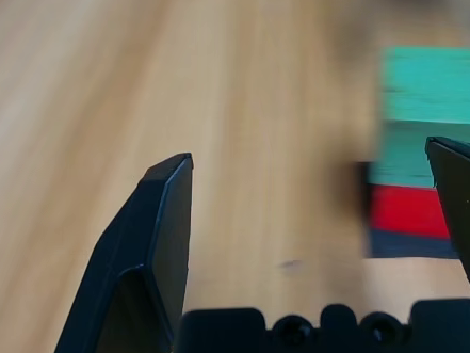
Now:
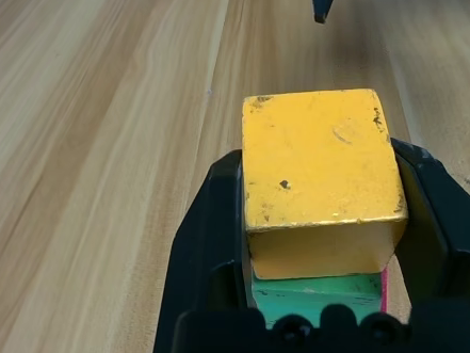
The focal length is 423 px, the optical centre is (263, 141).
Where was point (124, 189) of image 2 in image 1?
[205, 93]
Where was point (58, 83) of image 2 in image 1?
[122, 0]
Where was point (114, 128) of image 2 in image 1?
[187, 41]
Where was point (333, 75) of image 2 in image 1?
[402, 1]
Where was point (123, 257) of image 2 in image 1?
[212, 151]
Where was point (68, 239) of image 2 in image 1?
[156, 134]
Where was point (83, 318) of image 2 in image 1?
hidden
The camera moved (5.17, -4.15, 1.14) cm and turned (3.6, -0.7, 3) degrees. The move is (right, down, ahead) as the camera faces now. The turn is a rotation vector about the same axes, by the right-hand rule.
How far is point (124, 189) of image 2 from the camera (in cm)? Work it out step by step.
In image 1: (205, 93)
Lens distortion: small
Corrected for the turn = (205, 93) rotated by (-3.6, 0.7, -3) degrees = (209, 123)
Disparity in x = 209 - 124 = 85 px
Pixels from centre = 209 - 263 = -54 px
Depth = (focal length * move right - pixels from centre * move ahead) / disparity = (423 * 5.17 - (-54) * 1.14) / 85 = (2186.91 - (-61.56)) / 85 = 2248.47 / 85 = 26.5 cm
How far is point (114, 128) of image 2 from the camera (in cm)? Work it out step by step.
In image 1: (187, 41)
Lens distortion: small
Corrected for the turn = (187, 41) rotated by (-3.6, 0.7, -3) degrees = (189, 73)
Disparity in x = 189 - 114 = 75 px
Pixels from centre = 189 - 263 = -74 px
Depth = (focal length * move right - pixels from centre * move ahead) / disparity = (423 * 5.17 - (-74) * 1.14) / 75 = (2186.91 - (-84.36)) / 75 = 2271.27 / 75 = 30.3 cm
